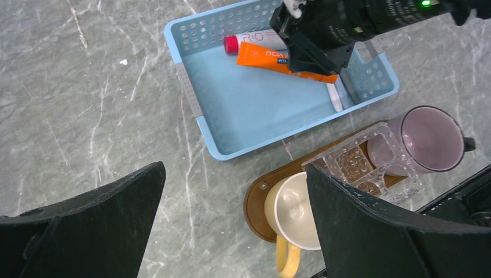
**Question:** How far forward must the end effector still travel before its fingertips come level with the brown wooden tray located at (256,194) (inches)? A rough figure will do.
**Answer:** 3

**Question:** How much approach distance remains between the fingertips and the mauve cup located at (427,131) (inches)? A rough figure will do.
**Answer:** 6

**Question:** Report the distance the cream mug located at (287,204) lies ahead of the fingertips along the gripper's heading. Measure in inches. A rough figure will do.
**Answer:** 3

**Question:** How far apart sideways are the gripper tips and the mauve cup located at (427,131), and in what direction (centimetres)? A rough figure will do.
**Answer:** right: 27

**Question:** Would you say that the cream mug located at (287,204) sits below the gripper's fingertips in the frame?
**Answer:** yes

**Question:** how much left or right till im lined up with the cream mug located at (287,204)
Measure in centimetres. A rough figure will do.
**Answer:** right: 7

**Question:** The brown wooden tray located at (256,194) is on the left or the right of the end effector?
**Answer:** right

